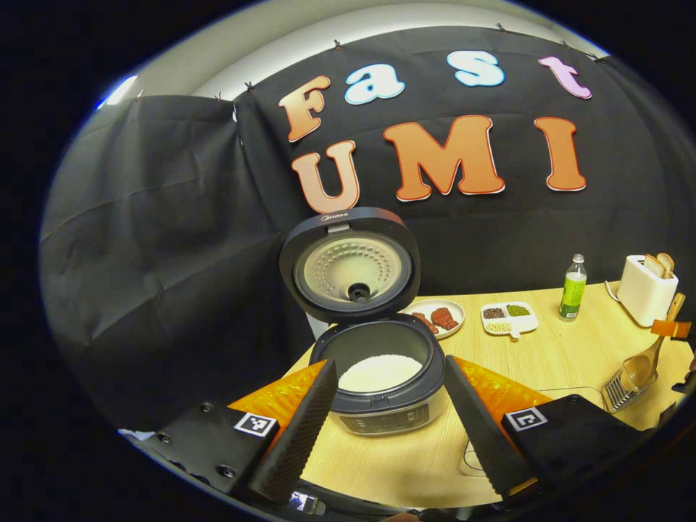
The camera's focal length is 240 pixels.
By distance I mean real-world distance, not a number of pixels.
pixel (352, 304) ↔ pixel (474, 138) distance ... 0.639 m.
pixel (402, 205) ↔ pixel (375, 155) distance ... 0.223 m.
pixel (480, 166) ↔ pixel (494, 408) distance ... 0.721 m.
farther target (pixel (465, 278), pixel (480, 166)) ... Pixel (465, 278).
farthest of pixel (352, 304) and pixel (402, 205) ... Pixel (402, 205).
